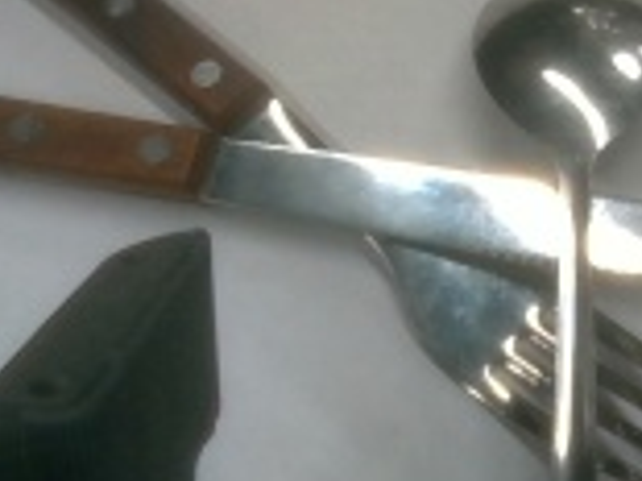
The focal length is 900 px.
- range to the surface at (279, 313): 16.3 cm.
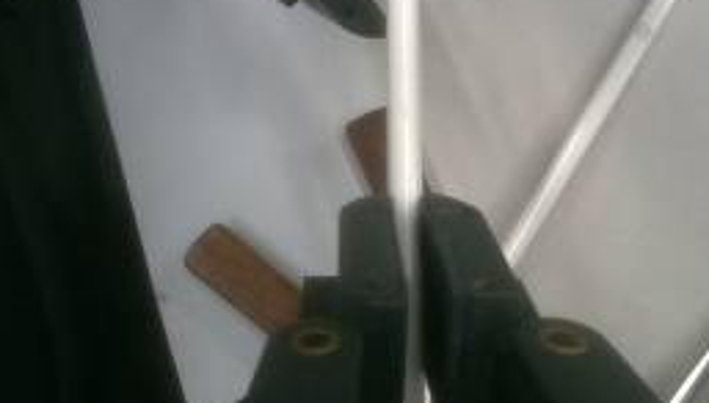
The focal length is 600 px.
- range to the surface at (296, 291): 16.7 cm.
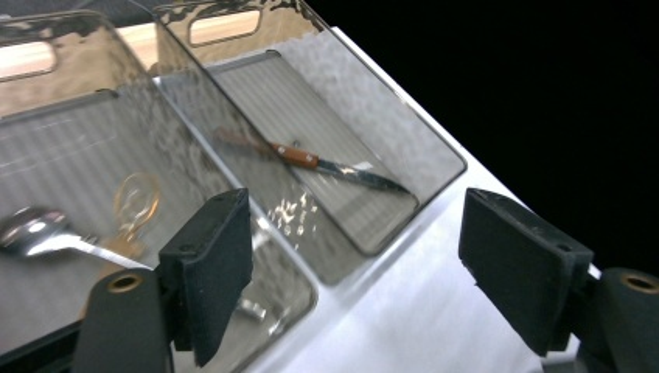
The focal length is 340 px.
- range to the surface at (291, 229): 26.9 cm.
